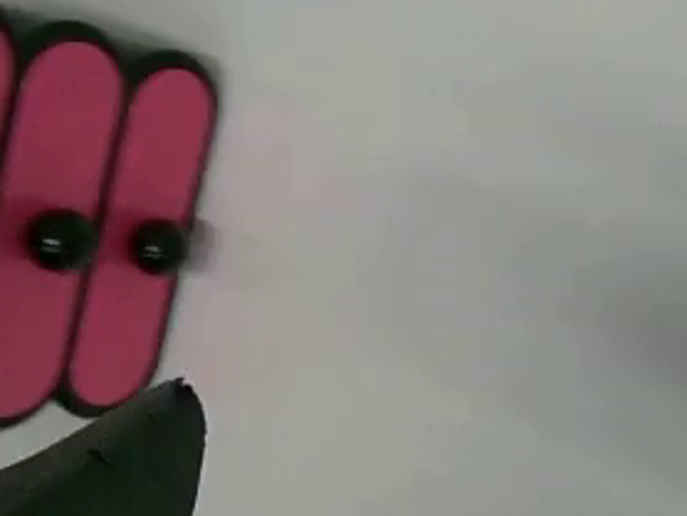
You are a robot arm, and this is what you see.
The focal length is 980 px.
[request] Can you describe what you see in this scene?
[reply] On the left are long pink panels with rounded ends and dark borders, with round black knobs on them. They sit against a plain, pale grey surface that fills most of the view. A dark gripper finger pokes in from the bottom left corner.
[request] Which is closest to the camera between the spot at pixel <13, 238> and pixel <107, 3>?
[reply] The spot at pixel <13, 238>, I think.
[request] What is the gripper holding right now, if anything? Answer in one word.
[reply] Nothing
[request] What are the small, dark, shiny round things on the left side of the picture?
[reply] They look like round black knobs.
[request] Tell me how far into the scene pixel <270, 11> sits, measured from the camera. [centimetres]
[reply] The camera is 51.8 cm from pixel <270, 11>.
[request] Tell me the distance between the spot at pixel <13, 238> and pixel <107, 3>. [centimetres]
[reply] About 20.3 cm apart.
